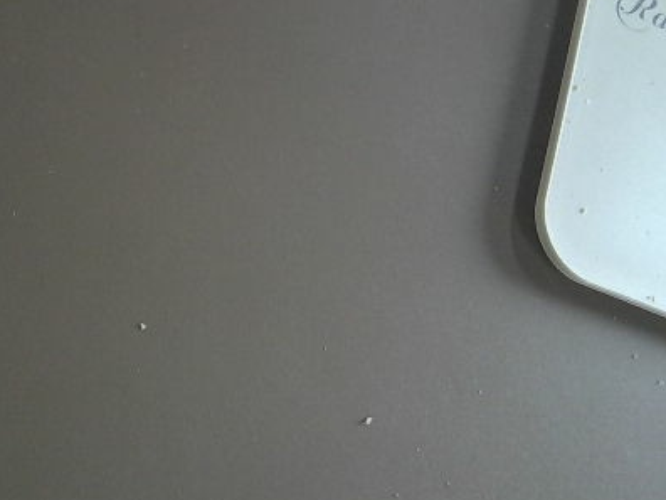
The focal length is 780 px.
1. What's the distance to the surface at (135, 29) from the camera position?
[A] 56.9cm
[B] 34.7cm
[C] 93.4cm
B
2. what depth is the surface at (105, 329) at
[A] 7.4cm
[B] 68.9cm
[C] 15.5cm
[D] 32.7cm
D
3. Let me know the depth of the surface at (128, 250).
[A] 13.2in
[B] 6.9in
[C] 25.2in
A
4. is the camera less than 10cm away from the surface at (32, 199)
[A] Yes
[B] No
B
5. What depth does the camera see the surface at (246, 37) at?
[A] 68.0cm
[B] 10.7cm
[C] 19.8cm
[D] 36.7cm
D
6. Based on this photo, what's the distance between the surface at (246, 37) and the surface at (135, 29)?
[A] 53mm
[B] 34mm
A
